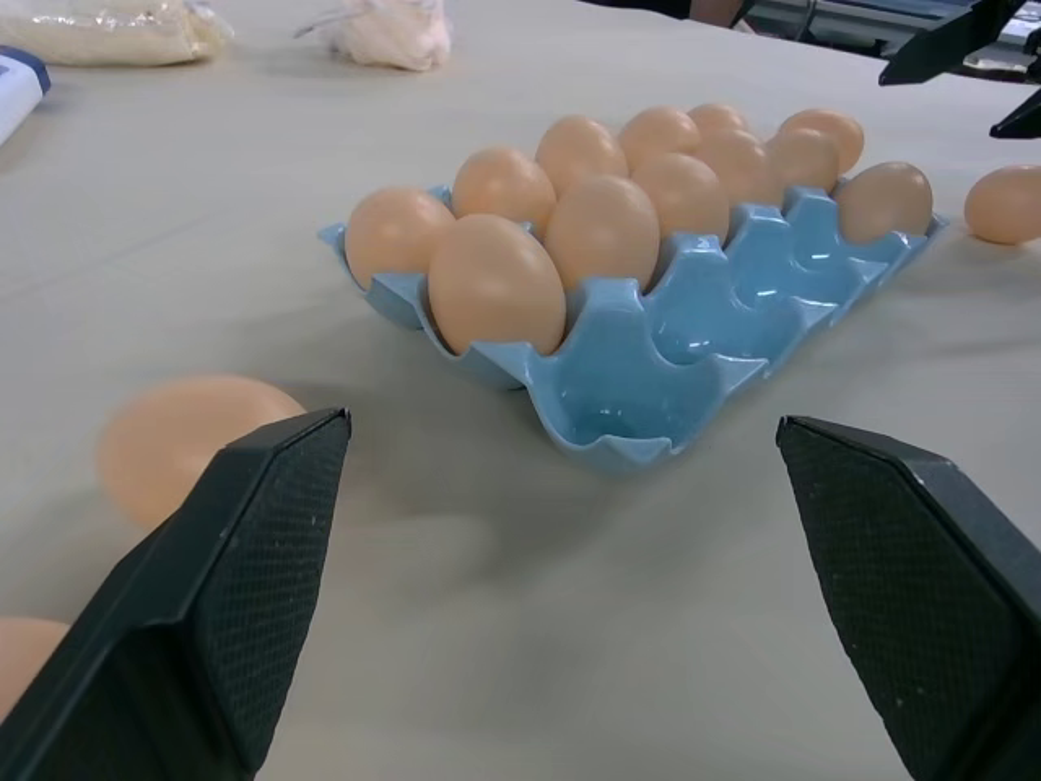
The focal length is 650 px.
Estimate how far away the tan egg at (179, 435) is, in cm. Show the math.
True span ≈ 3.8 cm
Opposite edges: (108, 492), (251, 379)
Apparent span = √((251 − 108)² + (492 − 379)²) = 182 px
Depth = focal length × true span / apparent span = 650 × 3.8 / 182 = 13.6 cm
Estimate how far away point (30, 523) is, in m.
0.143
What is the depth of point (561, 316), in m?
0.185
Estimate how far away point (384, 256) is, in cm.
19.5
